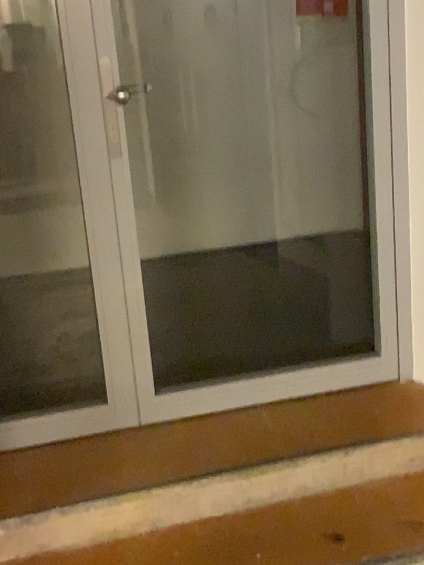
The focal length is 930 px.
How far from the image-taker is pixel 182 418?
2867 millimetres

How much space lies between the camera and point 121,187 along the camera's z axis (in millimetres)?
2779

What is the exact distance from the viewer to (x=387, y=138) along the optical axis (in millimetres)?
2856

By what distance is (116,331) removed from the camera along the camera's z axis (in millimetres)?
2870

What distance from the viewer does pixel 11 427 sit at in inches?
114

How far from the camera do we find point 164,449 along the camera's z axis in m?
2.71

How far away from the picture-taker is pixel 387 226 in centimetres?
294

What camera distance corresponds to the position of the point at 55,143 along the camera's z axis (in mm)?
4849

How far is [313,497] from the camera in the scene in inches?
105
